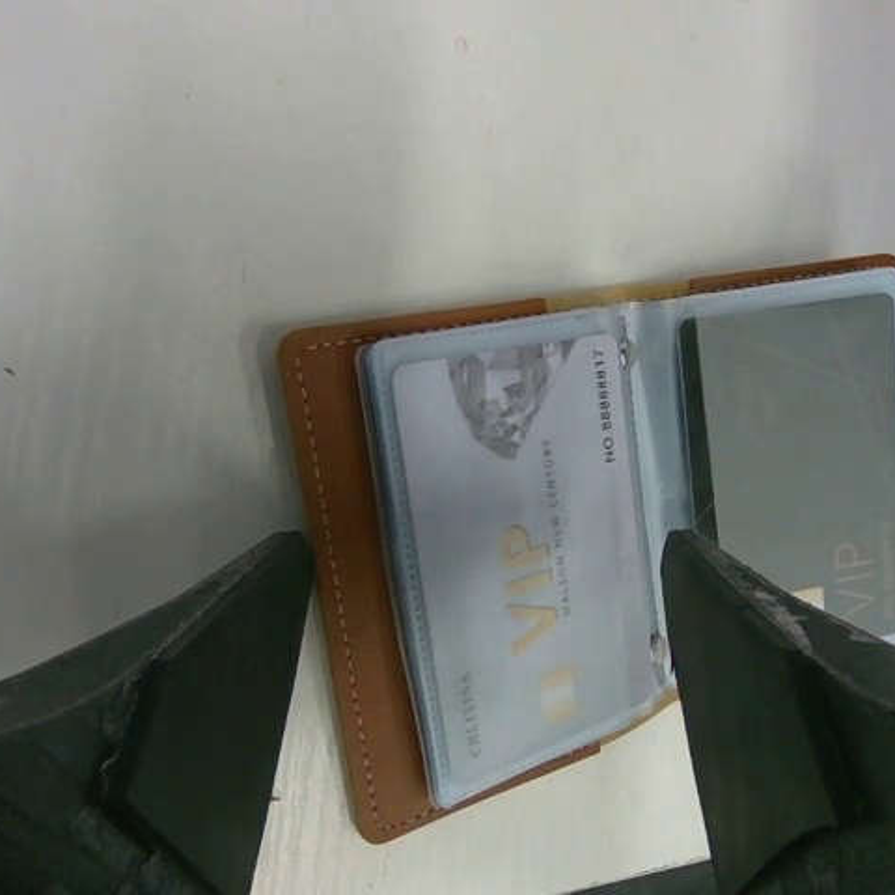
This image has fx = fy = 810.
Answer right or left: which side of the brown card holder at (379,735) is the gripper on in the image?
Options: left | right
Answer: right
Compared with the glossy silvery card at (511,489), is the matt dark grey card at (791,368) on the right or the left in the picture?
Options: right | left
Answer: right
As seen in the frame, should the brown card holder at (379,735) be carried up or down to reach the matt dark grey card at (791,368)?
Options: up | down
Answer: up
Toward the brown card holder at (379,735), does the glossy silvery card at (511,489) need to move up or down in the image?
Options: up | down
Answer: down
